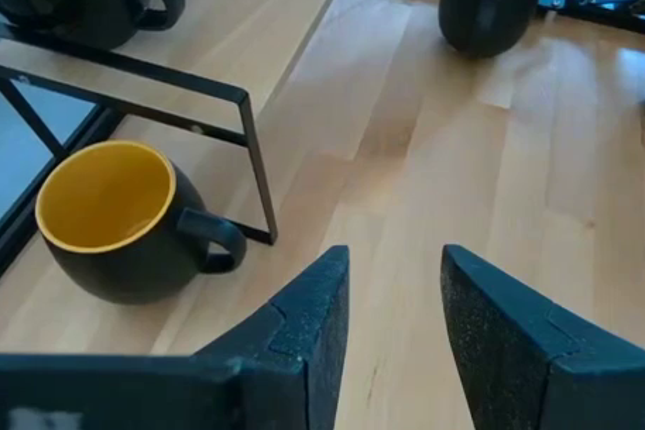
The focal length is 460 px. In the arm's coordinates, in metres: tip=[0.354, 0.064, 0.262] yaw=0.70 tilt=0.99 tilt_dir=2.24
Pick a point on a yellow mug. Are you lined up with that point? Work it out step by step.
Yellow mug: pixel (109, 222)
Where the gripper would land if lowered straight down: below the picture
Gap right in the picture ≈ -0.181 m
Gap up in the picture ≈ 0.129 m
Picture right, in the arm's axes = (cos(yaw), sin(yaw)) = (cos(0.70), sin(0.70)) = (0.765, 0.644)
Picture up, in the arm's axes = (-sin(yaw), cos(yaw)) = (-0.644, 0.765)
Move = gap right * picture right + gap up * picture up = -0.181 * (0.765, 0.644) + 0.129 * (-0.644, 0.765) = (-0.222, -0.018) m
Goal = tip + move = (0.354, 0.064) + (-0.222, -0.018) = (0.132, 0.046) m
Distance to move = sqrt((-0.222)^2 + (-0.018)^2) = 0.223 m
Lined up (within 0.02 m)? 0.223 >= 0.02, so no
